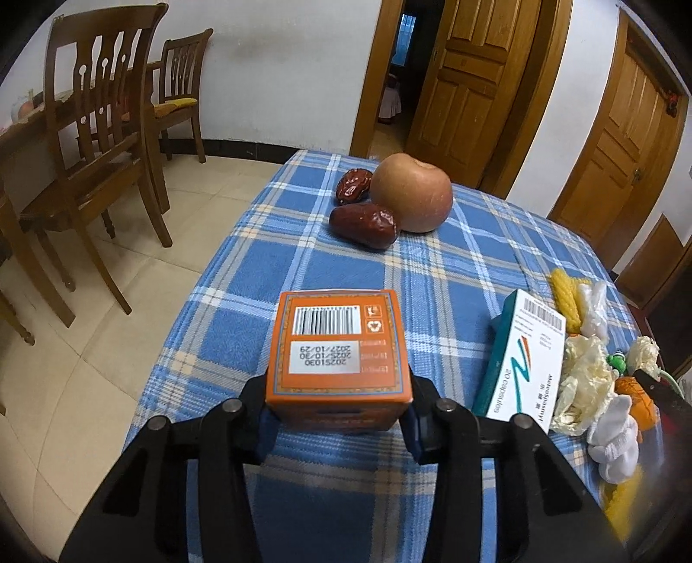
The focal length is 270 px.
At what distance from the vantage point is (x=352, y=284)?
0.179 m

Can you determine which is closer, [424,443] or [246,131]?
[424,443]

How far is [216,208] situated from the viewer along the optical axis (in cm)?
115.0

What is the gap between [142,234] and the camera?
955 millimetres

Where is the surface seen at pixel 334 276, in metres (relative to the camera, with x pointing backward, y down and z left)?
(-0.181, -0.007, 0.005)

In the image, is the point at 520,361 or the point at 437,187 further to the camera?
the point at 437,187

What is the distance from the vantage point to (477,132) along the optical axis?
1.389 meters

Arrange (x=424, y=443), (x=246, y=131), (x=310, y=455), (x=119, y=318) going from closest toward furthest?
(x=424, y=443), (x=310, y=455), (x=119, y=318), (x=246, y=131)

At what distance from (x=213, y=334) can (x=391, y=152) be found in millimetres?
2263

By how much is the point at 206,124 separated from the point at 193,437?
1882mm

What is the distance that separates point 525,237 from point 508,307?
19.5cm

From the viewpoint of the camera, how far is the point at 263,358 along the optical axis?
0.134m

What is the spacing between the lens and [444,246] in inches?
8.95

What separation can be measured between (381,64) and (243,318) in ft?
4.675

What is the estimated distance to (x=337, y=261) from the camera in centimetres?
19.1

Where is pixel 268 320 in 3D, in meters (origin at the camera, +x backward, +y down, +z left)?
(-0.150, 0.020, 0.043)

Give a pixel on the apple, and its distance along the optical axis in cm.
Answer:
[411, 192], 19.4 cm

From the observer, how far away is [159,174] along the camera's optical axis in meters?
0.962

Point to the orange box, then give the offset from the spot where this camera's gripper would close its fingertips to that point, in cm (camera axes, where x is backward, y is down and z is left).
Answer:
[337,359], offset (5.0, -1.2, 0.1)
